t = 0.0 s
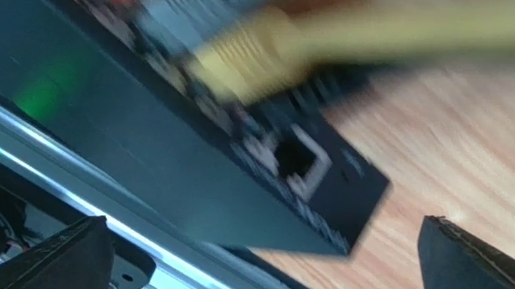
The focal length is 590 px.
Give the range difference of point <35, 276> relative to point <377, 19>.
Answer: -0.062 m
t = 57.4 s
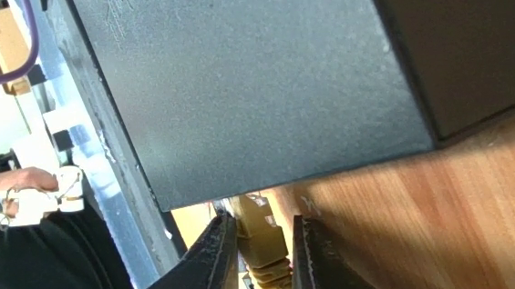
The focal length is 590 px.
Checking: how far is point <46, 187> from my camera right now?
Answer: 1.007 m
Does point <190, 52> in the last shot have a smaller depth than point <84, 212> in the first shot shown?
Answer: yes
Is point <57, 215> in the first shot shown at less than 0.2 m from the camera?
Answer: no
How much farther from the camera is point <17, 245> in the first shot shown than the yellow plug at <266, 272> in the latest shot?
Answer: 0.154 m
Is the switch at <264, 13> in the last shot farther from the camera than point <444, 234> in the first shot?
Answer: no
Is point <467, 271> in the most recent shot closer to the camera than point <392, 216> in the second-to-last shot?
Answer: yes
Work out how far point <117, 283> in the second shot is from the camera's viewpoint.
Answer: 1.027 m
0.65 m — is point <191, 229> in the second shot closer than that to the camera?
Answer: yes
